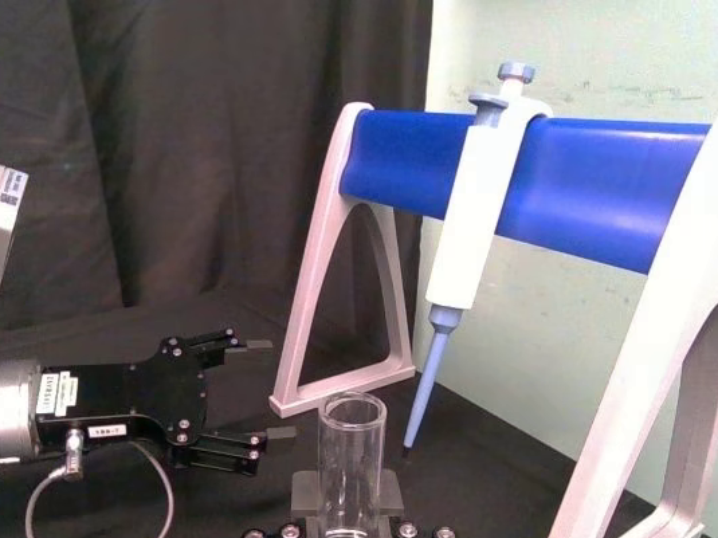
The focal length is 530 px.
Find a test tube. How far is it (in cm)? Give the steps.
Position in the image: (350, 415)
Endpoints: (320, 492), (378, 494)
Apparent size = √((378 - 320)² + (494 - 492)²) = 58 px
Real size ≈ 1.6 cm
Depth = focal length × real size / apparent size = 530 × 1.6 / 58 = 14.6 cm
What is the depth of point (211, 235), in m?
0.77
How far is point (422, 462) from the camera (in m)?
0.45
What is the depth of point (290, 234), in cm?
81.0
